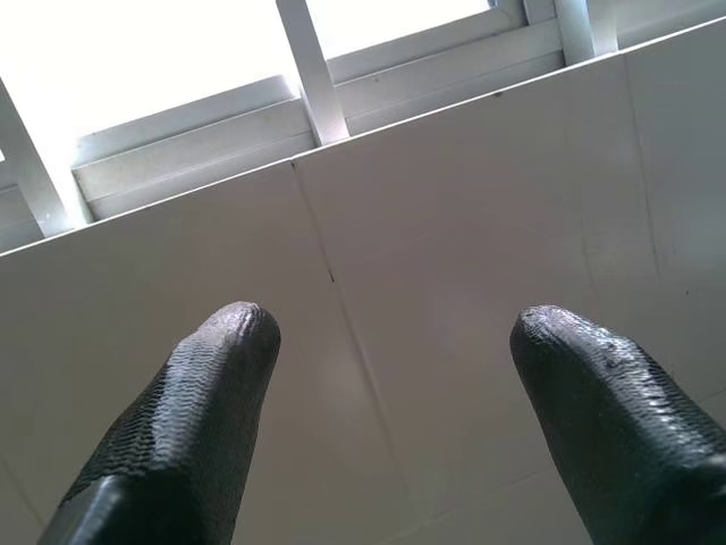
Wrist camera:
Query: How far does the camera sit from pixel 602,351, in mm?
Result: Maybe 73 mm.
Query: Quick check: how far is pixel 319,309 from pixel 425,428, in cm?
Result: I'd say 10.2 cm.
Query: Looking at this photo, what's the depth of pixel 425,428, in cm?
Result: The camera is 28.1 cm from pixel 425,428.
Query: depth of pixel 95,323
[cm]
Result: Looks like 23.3 cm.
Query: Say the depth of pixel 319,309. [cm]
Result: Roughly 25.1 cm from the viewpoint.
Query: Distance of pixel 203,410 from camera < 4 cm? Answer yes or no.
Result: No
